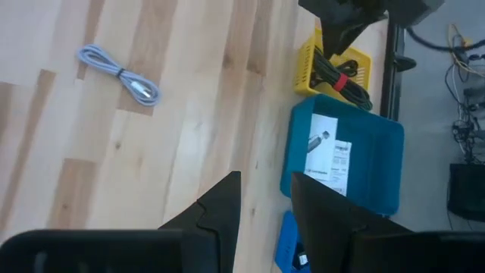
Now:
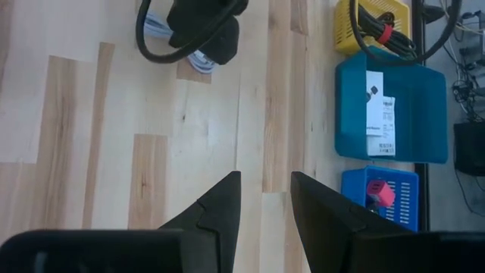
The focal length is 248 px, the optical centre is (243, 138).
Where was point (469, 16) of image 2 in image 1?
[476, 58]
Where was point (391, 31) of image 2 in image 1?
[346, 81]
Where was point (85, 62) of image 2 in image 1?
[22, 88]
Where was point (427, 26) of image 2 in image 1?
[398, 74]
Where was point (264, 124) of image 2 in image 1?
[204, 159]
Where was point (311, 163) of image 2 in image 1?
[251, 201]
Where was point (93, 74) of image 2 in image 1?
[29, 99]
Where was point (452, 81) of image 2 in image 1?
[451, 120]
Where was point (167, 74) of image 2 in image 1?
[108, 105]
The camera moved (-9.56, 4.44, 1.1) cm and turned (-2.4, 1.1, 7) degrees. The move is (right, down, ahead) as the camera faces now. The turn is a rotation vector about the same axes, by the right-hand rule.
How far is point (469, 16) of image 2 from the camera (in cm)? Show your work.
Same point in image 1: (476, 58)
Lens distortion: small
With the camera's turn undone = (476, 58) rotated by (2.4, -1.1, -7) degrees = (459, 20)
Parallax in x = 459 - 469 = -10 px
Pixels from centre = 459 - 243 = 216 px
Depth = (focal length * move right - pixels from centre * move ahead) / parallax = (248 * (-9.56) - 216 * 1.1) / (-10) = (-2370.88 - 237.6) / (-10) = -2608.48 / (-10) = 260.8 cm
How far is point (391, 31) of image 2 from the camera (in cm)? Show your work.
Same point in image 1: (346, 81)
Lens distortion: small
With the camera's turn undone = (346, 81) rotated by (2.4, -1.1, -7) degrees = (333, 58)
Parallax in x = 333 - 391 = -58 px
Pixels from centre = 333 - 243 = 90 px
Depth = (focal length * move right - pixels from centre * move ahead) / parallax = (248 * (-9.56) - 90 * 1.1) / (-58) = (-2370.88 - 99) / (-58) = -2469.88 / (-58) = 42.6 cm
